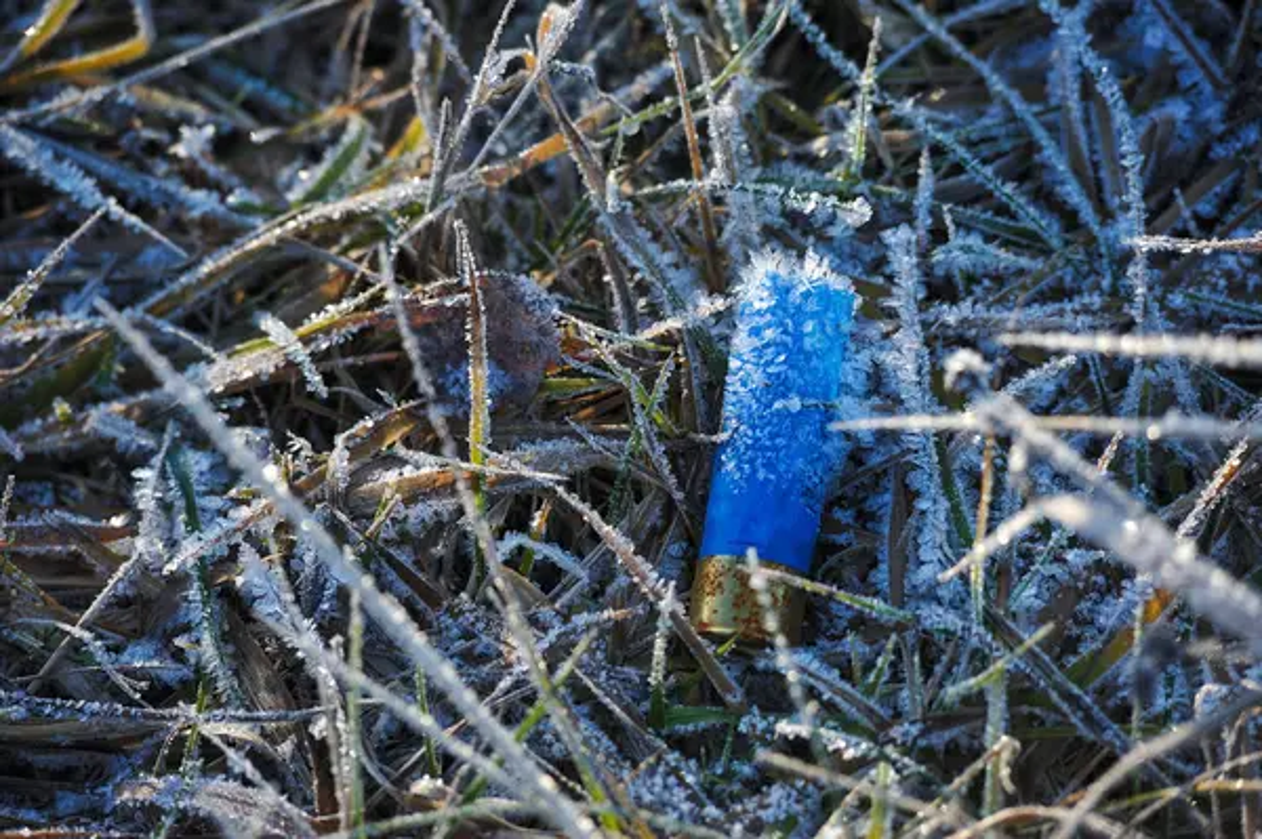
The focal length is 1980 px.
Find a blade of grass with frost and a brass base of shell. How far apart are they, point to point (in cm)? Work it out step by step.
Blade of grass with frost: at (474, 381), depth ≈ 36.6 cm
Brass base of shell: at (741, 602), depth ≈ 34.9 cm
Gap in the image plane ≈ 6.2 cm
Depth gap = 36.6 − 34.9 = 1.7 cm
Straight-line distance = √(gap in the image plane² + depth gap²) = √(6.2² + 1.7²) = 6.4 cm
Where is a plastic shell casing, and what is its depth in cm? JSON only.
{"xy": [772, 440], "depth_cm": 35.8}
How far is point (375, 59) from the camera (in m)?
0.498
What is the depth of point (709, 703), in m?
0.353
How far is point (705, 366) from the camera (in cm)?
38.1
